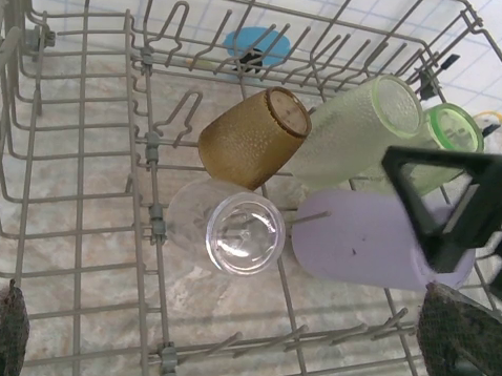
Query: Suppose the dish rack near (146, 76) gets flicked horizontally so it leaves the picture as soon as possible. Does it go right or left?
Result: Left
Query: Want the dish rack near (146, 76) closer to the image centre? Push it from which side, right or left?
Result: Left
